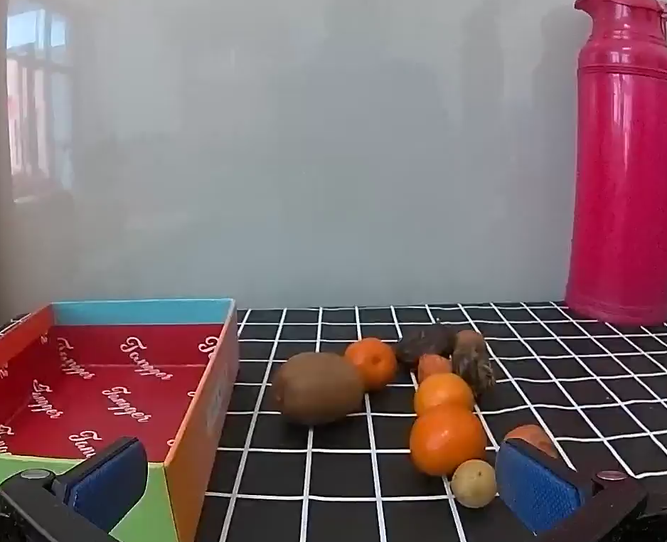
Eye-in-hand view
The open coloured box at [67, 392] sits 365 mm from the camera.
Of the two, the tall pink thermos jug at [637, 157] and the point at [403, 212], the farther is the point at [403, 212].
From where the picture was taken, the brown kiwi at [317, 396] is about 321 mm away.
The real-world distance between the small yellow-green fruit at [473, 483] and the tall pink thermos jug at [637, 157] is approximately 415 mm.
